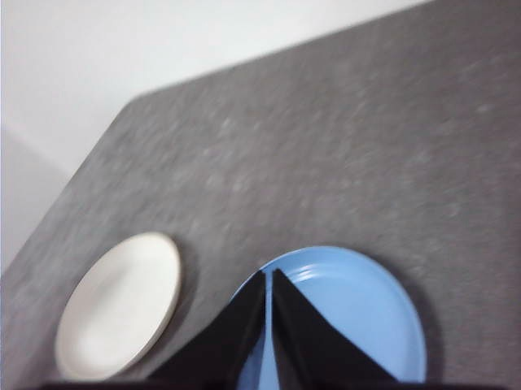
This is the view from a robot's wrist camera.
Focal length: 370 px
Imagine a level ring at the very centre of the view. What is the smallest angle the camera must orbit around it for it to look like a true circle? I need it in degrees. 49°.
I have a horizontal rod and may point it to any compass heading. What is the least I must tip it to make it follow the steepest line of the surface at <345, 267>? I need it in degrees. 43°.
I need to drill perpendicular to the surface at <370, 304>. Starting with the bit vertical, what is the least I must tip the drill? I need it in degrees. 8°.
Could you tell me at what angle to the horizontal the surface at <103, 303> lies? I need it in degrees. 4°.
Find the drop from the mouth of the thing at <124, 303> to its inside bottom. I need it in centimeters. 2 centimeters.
